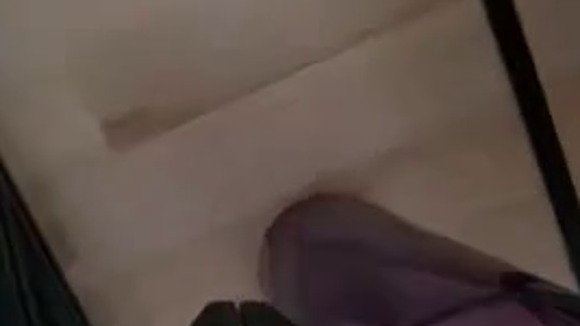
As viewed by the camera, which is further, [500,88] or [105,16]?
[500,88]

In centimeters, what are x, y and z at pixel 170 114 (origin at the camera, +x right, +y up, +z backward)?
(-5.1, 2.0, -29.5)

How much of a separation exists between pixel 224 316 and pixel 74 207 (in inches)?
8.43

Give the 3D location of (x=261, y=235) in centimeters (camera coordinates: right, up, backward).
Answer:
(-1.3, -3.2, -31.3)

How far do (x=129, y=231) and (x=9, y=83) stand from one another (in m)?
0.080

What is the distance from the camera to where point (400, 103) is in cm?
31.7

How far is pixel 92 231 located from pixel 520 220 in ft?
0.640

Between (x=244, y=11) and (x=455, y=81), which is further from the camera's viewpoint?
(x=455, y=81)

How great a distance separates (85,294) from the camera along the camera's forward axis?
0.982 feet

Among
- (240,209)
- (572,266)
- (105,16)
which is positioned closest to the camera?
(105,16)

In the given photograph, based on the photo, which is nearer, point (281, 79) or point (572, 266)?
point (281, 79)

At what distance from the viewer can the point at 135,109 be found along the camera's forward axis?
29.1 cm

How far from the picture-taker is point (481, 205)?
1.101 feet

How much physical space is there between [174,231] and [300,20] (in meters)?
0.104

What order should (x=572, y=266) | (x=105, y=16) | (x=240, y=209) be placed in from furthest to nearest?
1. (x=572, y=266)
2. (x=240, y=209)
3. (x=105, y=16)

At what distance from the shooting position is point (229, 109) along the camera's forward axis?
0.300 meters

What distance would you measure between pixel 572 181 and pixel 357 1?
0.421ft

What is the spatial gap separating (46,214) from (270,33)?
0.398 ft

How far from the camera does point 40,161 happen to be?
28.5 cm

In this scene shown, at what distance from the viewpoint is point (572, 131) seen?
1.095ft

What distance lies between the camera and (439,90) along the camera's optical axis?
32.0 centimetres

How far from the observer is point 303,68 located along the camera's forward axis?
0.304 meters

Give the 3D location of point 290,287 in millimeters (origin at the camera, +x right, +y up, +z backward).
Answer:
(-1, -44, -250)
